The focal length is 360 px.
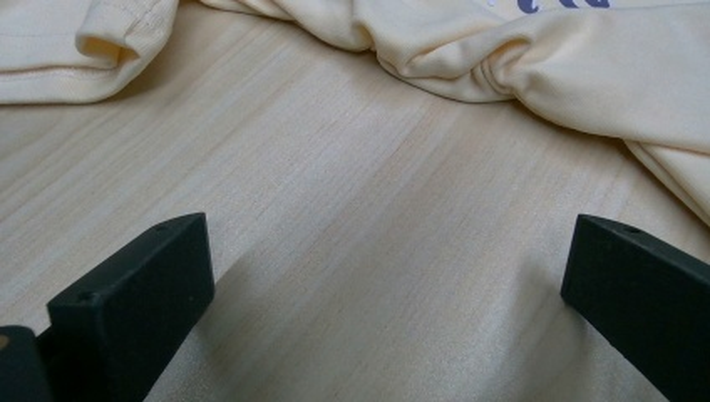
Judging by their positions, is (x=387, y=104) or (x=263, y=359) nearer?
(x=263, y=359)

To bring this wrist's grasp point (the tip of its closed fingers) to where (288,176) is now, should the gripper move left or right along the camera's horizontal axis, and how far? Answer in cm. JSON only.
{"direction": "left", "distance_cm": 3.0}

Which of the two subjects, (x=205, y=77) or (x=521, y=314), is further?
(x=205, y=77)

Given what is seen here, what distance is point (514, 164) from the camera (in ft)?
0.376

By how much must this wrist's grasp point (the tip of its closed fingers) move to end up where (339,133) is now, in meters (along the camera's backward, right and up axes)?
(-0.007, -0.015, 0.030)

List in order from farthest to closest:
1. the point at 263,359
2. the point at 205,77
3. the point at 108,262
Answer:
the point at 205,77, the point at 263,359, the point at 108,262

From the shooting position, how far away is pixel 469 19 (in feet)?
0.415

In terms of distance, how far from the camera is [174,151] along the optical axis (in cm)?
11.8

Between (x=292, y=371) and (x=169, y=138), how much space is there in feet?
0.274

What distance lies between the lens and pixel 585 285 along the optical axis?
7.9 centimetres

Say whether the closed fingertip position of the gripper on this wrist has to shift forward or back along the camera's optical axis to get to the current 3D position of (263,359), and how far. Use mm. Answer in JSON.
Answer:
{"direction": "back", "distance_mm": 23}

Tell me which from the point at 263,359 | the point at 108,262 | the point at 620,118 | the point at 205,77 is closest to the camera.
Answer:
the point at 108,262

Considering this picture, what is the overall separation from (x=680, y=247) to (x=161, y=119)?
0.541 ft

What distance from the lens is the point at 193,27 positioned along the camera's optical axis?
0.144m

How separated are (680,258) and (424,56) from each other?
0.295 ft

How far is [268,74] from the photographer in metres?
0.132

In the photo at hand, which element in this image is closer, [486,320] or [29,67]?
[486,320]

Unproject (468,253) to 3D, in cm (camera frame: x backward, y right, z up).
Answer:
(-10.2, 3.2, -1.5)

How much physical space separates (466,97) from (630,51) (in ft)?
0.174

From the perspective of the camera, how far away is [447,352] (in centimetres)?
9.0

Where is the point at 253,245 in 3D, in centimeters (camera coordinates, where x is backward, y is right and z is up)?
(-10.3, -2.9, -1.3)

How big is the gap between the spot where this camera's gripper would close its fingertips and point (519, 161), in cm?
4.7

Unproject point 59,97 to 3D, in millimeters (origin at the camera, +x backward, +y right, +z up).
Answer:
(-124, -102, 36)

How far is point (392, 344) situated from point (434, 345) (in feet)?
0.035

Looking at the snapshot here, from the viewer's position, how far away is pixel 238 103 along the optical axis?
0.127 metres

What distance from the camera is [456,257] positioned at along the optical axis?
101mm
